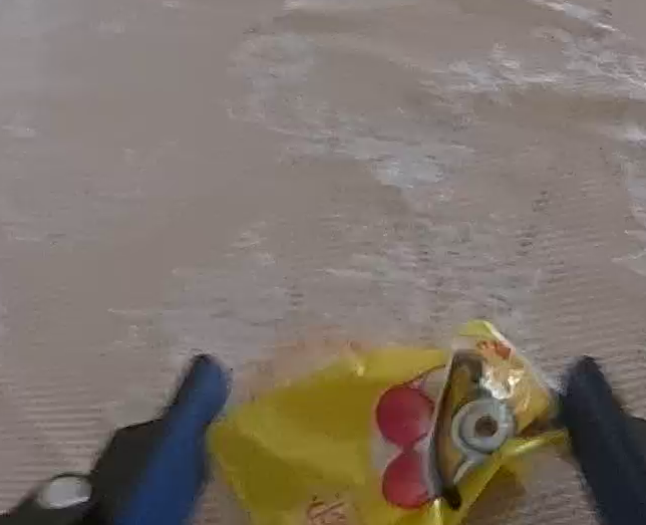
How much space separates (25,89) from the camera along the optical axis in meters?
0.228

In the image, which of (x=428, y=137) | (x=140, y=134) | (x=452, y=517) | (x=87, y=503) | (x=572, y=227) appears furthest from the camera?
(x=140, y=134)

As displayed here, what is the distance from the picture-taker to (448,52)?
7.56 inches

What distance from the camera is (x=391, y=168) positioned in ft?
0.567

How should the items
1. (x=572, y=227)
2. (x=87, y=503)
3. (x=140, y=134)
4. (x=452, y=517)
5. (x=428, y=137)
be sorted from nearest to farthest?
(x=87, y=503) → (x=452, y=517) → (x=572, y=227) → (x=428, y=137) → (x=140, y=134)

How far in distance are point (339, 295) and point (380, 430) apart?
59mm

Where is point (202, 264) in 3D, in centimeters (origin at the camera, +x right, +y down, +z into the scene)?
(-3.3, 0.1, 16.9)

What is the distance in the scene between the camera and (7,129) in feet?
0.714

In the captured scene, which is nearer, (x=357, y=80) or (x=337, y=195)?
(x=337, y=195)

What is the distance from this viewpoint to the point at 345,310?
0.507ft

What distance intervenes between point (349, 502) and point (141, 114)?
0.154 m

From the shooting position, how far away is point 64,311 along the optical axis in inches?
6.71

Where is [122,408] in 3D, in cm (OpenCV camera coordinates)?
(-5.2, 3.8, 15.2)

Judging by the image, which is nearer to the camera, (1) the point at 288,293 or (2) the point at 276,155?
(1) the point at 288,293

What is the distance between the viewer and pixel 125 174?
0.192 meters

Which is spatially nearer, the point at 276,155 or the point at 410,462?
the point at 410,462

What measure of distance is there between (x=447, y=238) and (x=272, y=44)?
0.330 feet

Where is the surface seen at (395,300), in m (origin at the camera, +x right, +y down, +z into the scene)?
(0.018, 0.010, 0.153)

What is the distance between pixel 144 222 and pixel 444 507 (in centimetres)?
12.3

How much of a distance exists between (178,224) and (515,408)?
0.372 feet

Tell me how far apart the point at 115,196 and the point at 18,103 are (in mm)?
81

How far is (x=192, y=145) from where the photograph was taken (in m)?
0.192

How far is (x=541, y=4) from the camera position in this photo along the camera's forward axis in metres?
0.197
